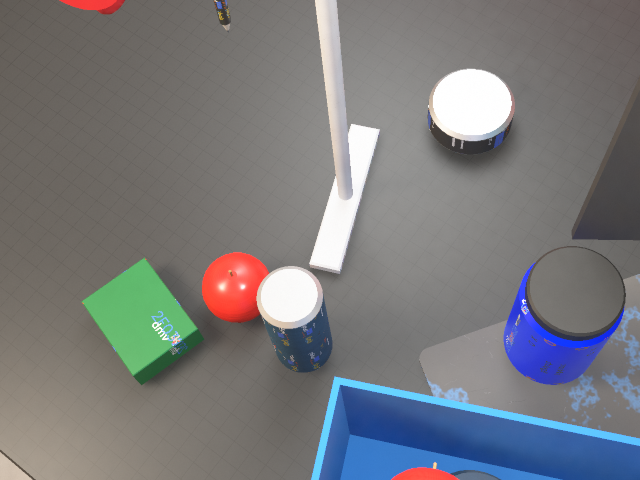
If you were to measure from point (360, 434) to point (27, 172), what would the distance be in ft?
1.453

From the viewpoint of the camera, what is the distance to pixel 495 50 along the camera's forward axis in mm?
936

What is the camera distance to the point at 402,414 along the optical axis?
0.661 metres

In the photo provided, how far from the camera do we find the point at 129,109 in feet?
3.080

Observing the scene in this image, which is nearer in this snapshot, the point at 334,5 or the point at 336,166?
the point at 334,5

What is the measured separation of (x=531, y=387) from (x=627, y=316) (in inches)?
4.44

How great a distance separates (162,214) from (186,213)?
2.4cm

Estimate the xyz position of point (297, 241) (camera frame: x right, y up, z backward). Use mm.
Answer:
(-22, -1, -860)

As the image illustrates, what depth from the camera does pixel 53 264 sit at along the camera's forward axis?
2.853 ft

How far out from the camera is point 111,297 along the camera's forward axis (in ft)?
2.675

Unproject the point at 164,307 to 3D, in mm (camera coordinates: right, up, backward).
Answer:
(-143, -62, -807)

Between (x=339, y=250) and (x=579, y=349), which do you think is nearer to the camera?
(x=579, y=349)

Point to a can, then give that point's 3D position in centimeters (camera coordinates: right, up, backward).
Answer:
(296, 318), at (-1.8, -6.1, -68.5)

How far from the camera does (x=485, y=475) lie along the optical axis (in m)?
0.671

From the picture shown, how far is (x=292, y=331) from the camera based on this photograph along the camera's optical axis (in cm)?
69.3

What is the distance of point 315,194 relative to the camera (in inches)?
34.65

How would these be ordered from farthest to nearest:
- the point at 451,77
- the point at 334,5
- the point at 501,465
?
the point at 451,77 → the point at 501,465 → the point at 334,5

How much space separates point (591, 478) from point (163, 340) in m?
0.385
